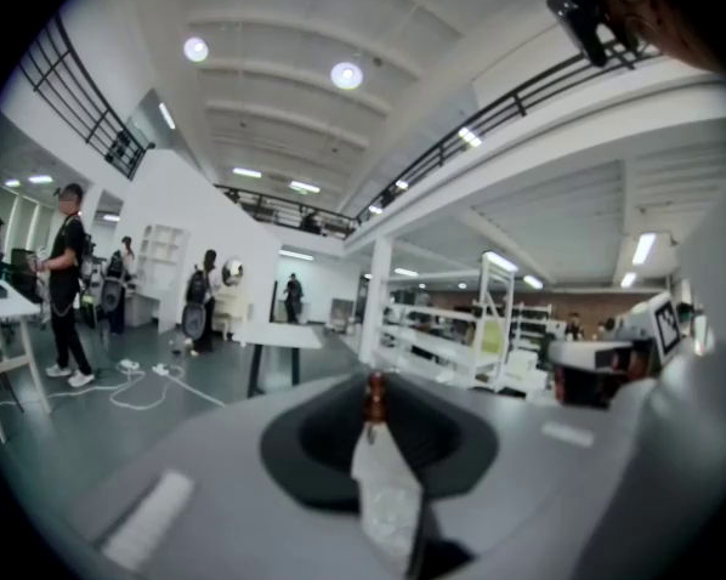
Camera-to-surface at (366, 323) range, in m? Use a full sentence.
The camera sees the surface at (366, 323) at a depth of 3.12 m.

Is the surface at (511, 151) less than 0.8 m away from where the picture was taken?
no

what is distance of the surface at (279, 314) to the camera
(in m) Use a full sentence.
From the lens, the surface at (279, 314) is about 5.11 m away.

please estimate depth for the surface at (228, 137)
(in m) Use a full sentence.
From where the picture was taken, the surface at (228, 137) is about 4.39 m away.

